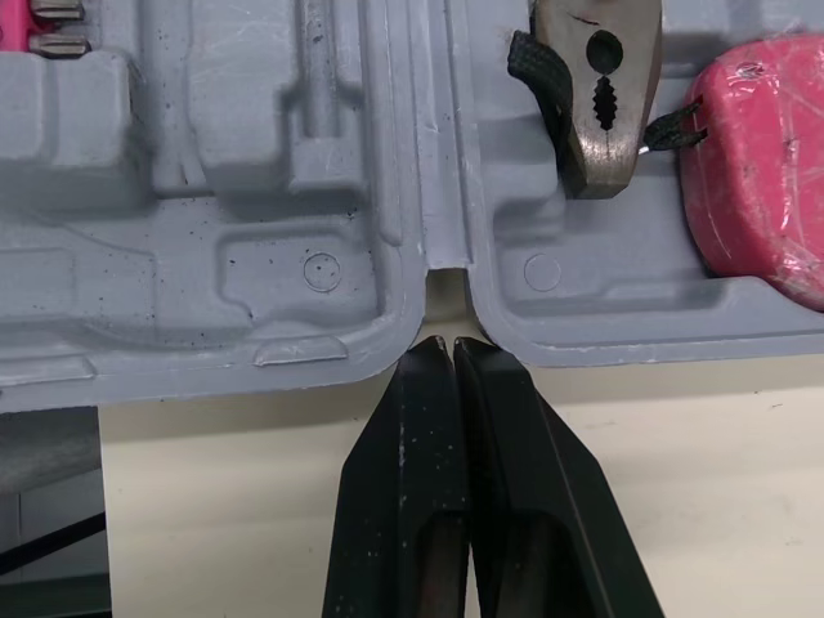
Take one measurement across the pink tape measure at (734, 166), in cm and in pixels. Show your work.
Actual size ≈ 4.8 cm
Edges: (734, 48), (734, 276)
Size in the image = 276 − 48 = 228 px
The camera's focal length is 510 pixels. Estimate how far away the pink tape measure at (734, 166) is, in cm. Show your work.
Distance from the camera = focal length × actual size / size in the image = 510 × 4.8 / 228 = 10.7 cm
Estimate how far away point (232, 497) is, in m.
0.104
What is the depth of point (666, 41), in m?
0.108
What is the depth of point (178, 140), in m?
0.101
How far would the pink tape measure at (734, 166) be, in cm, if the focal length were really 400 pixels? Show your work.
Distance from the camera = focal length × actual size / size in the image = 400 × 4.8 / 228 = 8.4 cm
